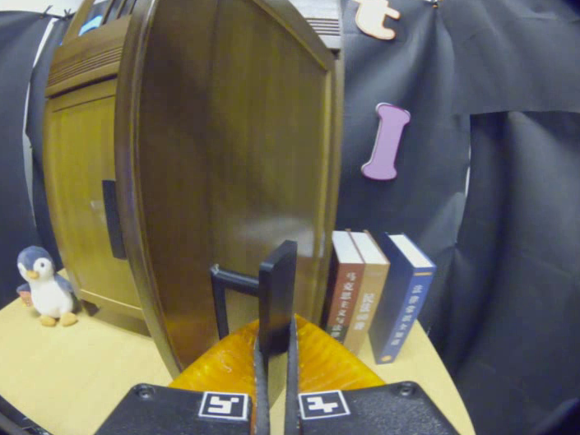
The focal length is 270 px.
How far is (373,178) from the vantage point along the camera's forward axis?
0.869m

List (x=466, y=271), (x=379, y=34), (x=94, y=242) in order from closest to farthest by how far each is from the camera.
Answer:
(x=94, y=242), (x=379, y=34), (x=466, y=271)

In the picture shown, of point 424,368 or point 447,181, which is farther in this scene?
point 447,181

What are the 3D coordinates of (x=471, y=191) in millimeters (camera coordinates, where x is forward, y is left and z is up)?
(786, -662, 107)

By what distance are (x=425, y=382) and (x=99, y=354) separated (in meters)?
0.680

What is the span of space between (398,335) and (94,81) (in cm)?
71.4

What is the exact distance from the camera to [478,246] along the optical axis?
749mm

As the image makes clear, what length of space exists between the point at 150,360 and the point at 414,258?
546 mm

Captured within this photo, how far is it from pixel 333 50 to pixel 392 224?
796mm

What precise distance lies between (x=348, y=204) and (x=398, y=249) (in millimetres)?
486

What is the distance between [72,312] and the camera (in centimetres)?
50.0

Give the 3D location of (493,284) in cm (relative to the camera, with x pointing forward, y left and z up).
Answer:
(64.0, -66.4, -24.4)

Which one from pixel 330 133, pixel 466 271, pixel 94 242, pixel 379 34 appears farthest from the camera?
pixel 466 271

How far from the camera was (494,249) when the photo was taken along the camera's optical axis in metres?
0.664

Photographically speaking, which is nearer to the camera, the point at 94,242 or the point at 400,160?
the point at 94,242

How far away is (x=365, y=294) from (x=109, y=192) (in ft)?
1.455

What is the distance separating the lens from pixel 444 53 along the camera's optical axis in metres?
0.669

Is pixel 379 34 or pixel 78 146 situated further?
pixel 379 34

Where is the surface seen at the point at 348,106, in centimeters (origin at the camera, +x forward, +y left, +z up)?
(77.0, -19.4, 40.7)

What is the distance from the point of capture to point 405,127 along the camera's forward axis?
0.794 m

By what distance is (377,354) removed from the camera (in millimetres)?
457

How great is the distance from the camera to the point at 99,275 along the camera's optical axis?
436mm

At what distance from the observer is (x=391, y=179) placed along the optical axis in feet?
2.858
